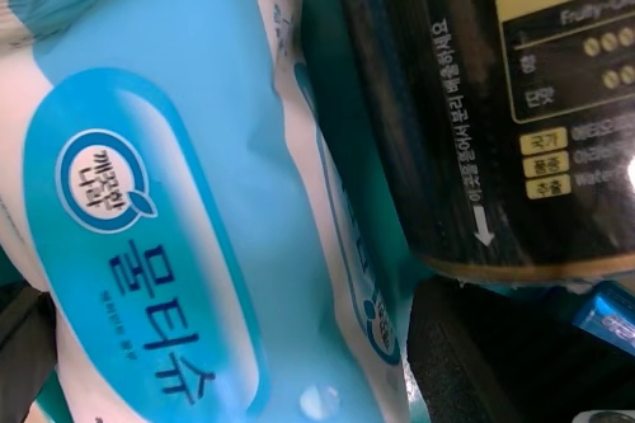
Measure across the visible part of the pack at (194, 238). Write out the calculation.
Real span ≈ 7.2 cm
Edges: (33, 286), (346, 194)
Span in pixels = √((346 − 33)² + (286 − 194)²) = 326 px
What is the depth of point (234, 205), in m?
0.093
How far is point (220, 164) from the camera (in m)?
0.091
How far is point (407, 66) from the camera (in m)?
0.076
